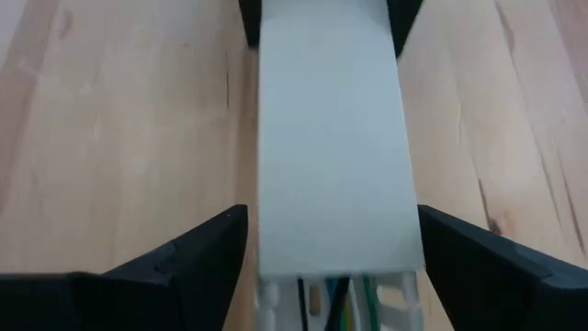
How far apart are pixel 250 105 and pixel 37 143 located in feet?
0.309

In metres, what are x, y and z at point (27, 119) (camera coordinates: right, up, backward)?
(-0.118, 0.022, -0.129)

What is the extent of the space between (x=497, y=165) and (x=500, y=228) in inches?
1.39

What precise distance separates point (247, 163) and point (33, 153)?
9.1cm

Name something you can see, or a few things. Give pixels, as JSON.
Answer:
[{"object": "thin cables", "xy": [342, 295]}]

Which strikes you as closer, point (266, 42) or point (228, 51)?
point (266, 42)

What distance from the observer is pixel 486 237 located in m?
0.076

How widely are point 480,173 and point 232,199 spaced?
0.133 meters

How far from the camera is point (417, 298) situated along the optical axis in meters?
0.086

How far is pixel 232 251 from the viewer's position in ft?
0.286

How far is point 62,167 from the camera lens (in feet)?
0.414

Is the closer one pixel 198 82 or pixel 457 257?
pixel 457 257

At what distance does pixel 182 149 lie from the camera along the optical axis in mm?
137

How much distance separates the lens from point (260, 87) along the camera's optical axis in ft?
0.327

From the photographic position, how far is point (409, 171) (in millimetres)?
94

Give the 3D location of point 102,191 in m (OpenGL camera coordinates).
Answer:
(-0.083, -0.010, -0.126)

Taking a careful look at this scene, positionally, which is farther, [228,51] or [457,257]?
[228,51]

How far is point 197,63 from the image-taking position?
0.495ft
